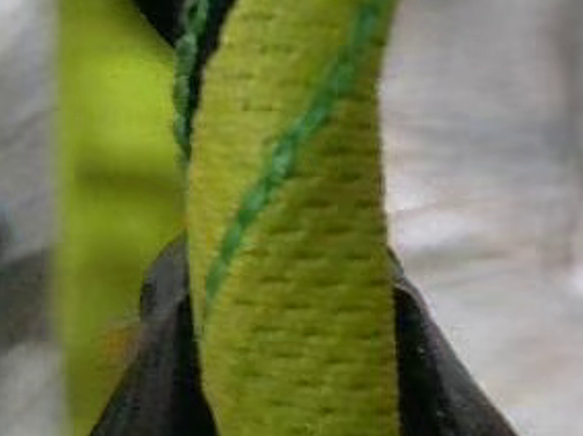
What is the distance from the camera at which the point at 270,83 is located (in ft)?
0.177

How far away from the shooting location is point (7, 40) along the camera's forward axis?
0.865 meters

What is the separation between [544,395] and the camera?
2.683ft

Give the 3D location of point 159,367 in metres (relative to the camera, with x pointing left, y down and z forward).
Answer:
(0.010, 0.012, 0.065)

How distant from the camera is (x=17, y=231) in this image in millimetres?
797

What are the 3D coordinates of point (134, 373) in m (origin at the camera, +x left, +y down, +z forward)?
(0.013, 0.013, 0.067)

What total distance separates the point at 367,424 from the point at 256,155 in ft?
0.064

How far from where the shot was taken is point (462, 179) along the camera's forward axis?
2.806 feet

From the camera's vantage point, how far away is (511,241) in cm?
84.4

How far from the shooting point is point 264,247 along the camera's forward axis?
5.5 cm

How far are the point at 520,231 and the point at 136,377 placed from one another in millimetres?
815

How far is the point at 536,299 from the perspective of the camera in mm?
844

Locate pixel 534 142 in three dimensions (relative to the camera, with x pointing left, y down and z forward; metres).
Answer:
(-0.244, -0.076, 0.875)

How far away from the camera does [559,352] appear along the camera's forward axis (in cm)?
83.3
